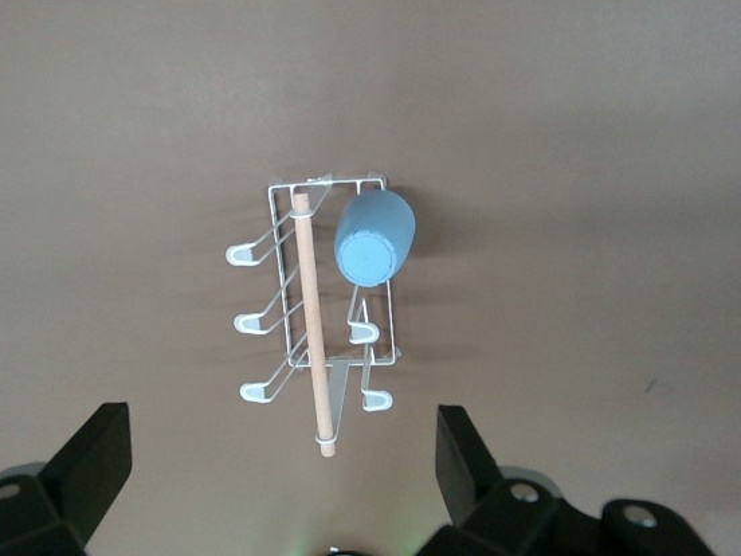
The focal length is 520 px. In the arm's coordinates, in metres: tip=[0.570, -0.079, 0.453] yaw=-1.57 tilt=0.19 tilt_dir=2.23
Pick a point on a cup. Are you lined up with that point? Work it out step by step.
Cup: at (373, 238)
Where the gripper would land: (354, 242)
Gap right in the image ≈ 0.016 m
Gap up in the image ≈ 0.005 m
Image right, in the arm's axes = (cos(yaw), sin(yaw)) = (cos(-1.57), sin(-1.57)) = (0.001, -1.000)
Image up, in the arm's axes = (-sin(yaw), cos(yaw)) = (1.000, 0.001)
Move = gap right · image right + gap up · image up = 0.016 · (0.001, -1.000) + 0.005 · (1.000, 0.001) = (0.005, -0.016) m
Goal = tip + move = (0.570, -0.079) + (0.005, -0.016) = (0.575, -0.095) m
Distance to move = √(0.005² + (-0.016)²) = 0.017 m
Lined up (within 0.02 m)? 0.017 < 0.02, so yes
